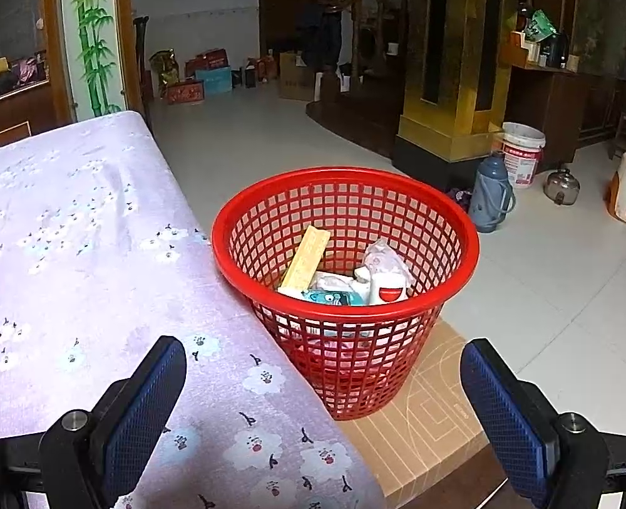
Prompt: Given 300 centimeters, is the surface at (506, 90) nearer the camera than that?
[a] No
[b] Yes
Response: [b] Yes

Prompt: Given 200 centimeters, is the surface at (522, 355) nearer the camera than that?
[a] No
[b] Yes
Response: [b] Yes

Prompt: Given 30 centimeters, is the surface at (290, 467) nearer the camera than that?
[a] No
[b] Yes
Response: [b] Yes

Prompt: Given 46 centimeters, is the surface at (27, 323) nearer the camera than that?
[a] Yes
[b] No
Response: [a] Yes

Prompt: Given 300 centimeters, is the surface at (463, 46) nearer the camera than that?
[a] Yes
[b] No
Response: [a] Yes

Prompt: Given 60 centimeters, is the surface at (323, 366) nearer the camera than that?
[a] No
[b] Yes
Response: [b] Yes

